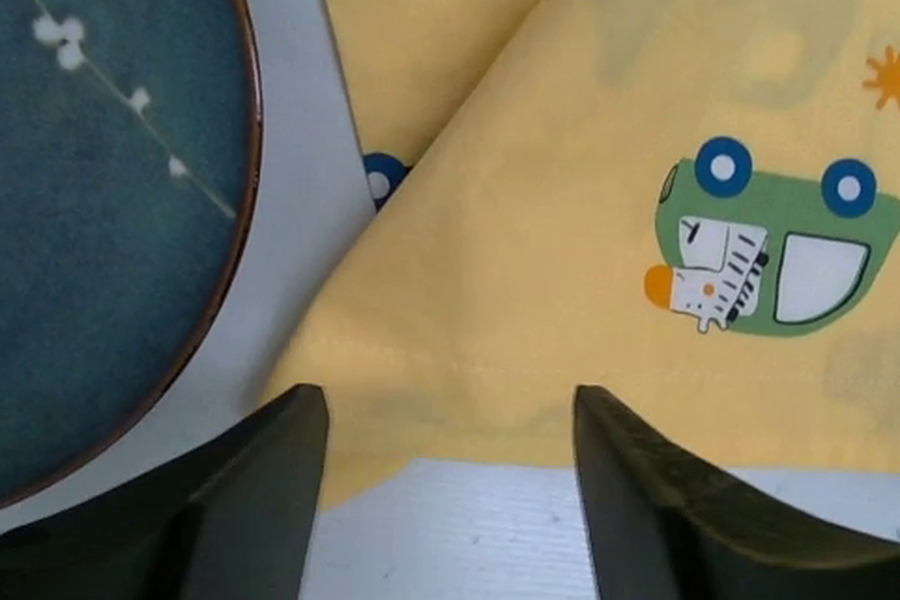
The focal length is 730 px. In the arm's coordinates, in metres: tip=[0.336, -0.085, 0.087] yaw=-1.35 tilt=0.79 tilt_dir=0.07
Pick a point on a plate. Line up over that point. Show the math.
Plate: pixel (68, 101)
Where the gripper would land: (421, 345)
Error right in the picture: about -0.090 m
Error up in the picture: about 0.068 m
Picture right, in the arm's axes = (cos(yaw), sin(yaw)) = (cos(-1.35), sin(-1.35)) = (0.219, -0.976)
Picture up, in the arm's axes = (-sin(yaw), cos(yaw)) = (0.976, 0.219)
Move = error right * picture right + error up * picture up = -0.090 * (0.219, -0.976) + 0.068 * (0.976, 0.219) = (0.047, 0.103) m
New position = tip + move = (0.336, -0.085) + (0.047, 0.103) = (0.383, 0.018) m
Distance to move = sqrt(0.047^2 + 0.103^2) = 0.113 m
Lined up before the move (within 0.02 m)? 0.113 >= 0.02, so no
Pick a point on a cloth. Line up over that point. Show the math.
Cloth: pixel (745, 191)
Where the gripper would land: (421, 345)
Error right in the picture: about 0.101 m
Error up in the picture: about 0.046 m
Picture right, in the arm's axes = (cos(yaw), sin(yaw)) = (cos(-1.35), sin(-1.35)) = (0.219, -0.976)
Picture up, in the arm's axes = (-sin(yaw), cos(yaw)) = (0.976, 0.219)
Move = error right * picture right + error up * picture up = 0.101 * (0.219, -0.976) + 0.046 * (0.976, 0.219) = (0.067, -0.089) m
New position = tip + move = (0.336, -0.085) + (0.067, -0.089) = (0.403, -0.174) m
Distance to move = sqrt(0.067^2 + (-0.089)^2) = 0.111 m
Lined up before the move (within 0.02 m)? 0.111 >= 0.02, so no
